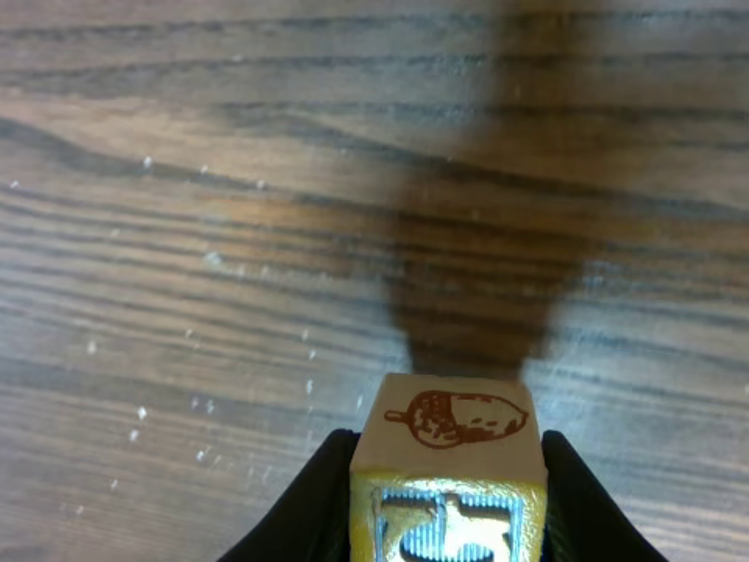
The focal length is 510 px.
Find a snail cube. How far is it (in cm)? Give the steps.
Location: (448, 469)
Edge pixels: (351, 468), (545, 468)
Span in the image = 545 - 351 = 194 px
Real span ~ 2.9 cm
Distance = focal length * real span / span in the image = 510 * 2.9 / 194 = 7.6 cm
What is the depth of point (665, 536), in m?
0.129
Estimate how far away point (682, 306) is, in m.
0.098
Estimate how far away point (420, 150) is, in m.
0.092
